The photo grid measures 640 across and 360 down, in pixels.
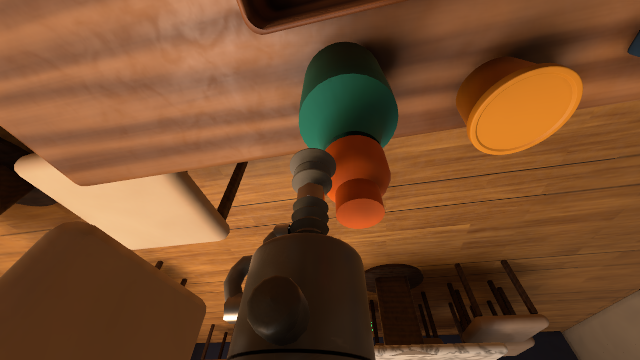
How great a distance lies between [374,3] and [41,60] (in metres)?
0.366

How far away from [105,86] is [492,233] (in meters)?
2.335

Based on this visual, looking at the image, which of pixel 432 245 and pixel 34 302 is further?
pixel 432 245

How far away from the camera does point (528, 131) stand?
0.242m

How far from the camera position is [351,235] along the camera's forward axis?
1.907 metres

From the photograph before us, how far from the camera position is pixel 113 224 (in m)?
0.924

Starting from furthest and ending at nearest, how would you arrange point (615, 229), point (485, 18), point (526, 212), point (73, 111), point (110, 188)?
point (615, 229)
point (526, 212)
point (110, 188)
point (73, 111)
point (485, 18)

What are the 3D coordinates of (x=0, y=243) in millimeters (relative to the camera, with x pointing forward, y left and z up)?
(2083, 2863, -569)

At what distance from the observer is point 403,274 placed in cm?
228.0

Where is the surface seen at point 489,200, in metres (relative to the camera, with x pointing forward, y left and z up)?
(1.589, -1.159, -0.140)

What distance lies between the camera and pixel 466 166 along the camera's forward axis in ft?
4.550

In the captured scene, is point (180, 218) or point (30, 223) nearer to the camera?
point (180, 218)

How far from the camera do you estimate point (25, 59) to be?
261 millimetres

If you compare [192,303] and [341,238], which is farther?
[341,238]

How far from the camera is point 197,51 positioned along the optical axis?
25.2cm

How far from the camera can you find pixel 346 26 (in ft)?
0.769

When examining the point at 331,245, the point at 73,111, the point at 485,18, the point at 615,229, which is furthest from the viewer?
the point at 615,229

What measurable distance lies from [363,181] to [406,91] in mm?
196

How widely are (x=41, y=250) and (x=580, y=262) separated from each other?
11.317 ft

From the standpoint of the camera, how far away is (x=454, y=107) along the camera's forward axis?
29.2cm

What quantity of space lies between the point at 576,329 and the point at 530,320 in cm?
291.0

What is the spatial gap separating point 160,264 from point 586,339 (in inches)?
217.96

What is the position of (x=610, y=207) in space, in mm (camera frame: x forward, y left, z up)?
(1619, -2024, -192)
